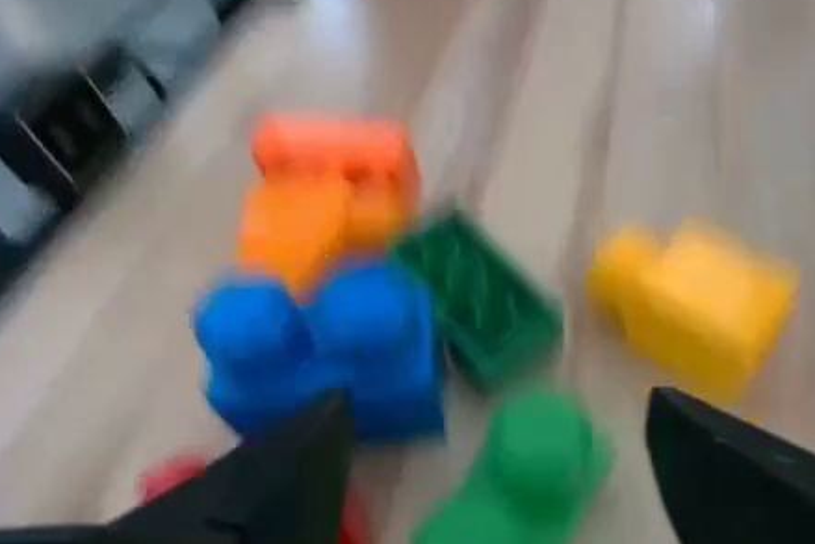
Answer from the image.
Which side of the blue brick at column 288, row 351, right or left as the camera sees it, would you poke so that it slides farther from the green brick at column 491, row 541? right
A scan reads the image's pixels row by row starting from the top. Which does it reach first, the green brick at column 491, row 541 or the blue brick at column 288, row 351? the blue brick
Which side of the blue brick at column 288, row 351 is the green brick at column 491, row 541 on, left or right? right
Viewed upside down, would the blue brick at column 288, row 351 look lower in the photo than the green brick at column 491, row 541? yes
